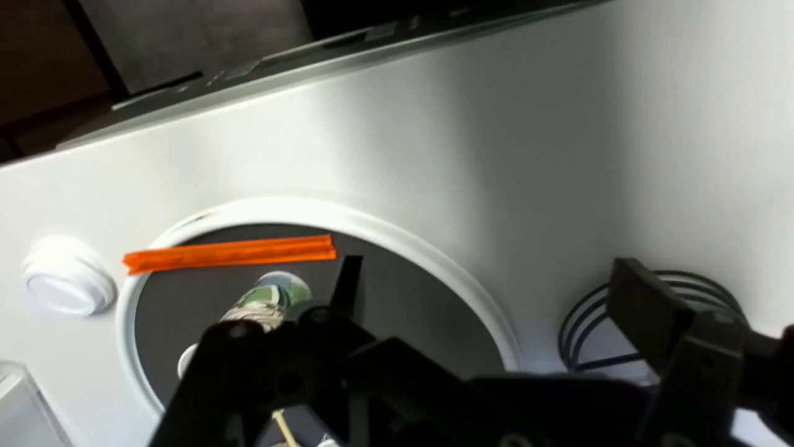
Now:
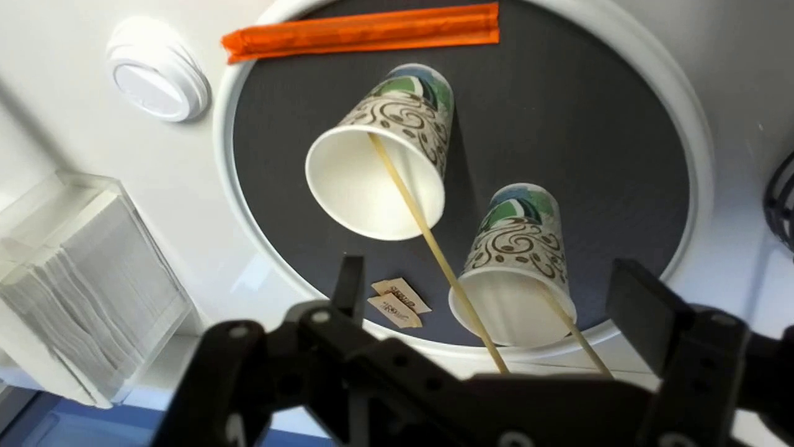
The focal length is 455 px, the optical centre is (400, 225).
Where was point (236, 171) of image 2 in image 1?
[136, 350]
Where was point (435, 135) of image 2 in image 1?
hidden
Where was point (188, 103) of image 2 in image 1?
[94, 301]
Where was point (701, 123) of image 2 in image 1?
[489, 308]
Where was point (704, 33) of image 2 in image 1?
[476, 247]
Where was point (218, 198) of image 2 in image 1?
[122, 377]
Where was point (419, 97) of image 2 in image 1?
[274, 305]
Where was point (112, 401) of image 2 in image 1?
out of view
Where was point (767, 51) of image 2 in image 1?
[519, 258]
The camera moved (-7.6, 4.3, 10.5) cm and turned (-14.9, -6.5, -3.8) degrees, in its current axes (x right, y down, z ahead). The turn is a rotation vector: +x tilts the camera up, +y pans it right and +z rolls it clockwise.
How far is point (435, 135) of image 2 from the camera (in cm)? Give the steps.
Match in image 1: hidden, so can't triangulate
Depth by eye ≈ 27.4 cm
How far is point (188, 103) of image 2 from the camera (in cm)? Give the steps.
Match in image 1: (94, 301)
Lens distortion: small
Corrected for the turn = (94, 301) rotated by (14.9, 6.5, 3.8) degrees = (165, 163)
Disparity in y = 163 − 103 = 60 px
Pixels from centre = 163 − 225 = -62 px
Depth = (focal length × move down − pixels from centre × move ahead) ÷ disparity = (455 × 4.3 − (-62) × 10.5) ÷ 60 = (1956.5 − (-651)) ÷ 60 = 2607.5 ÷ 60 = 43.5 cm
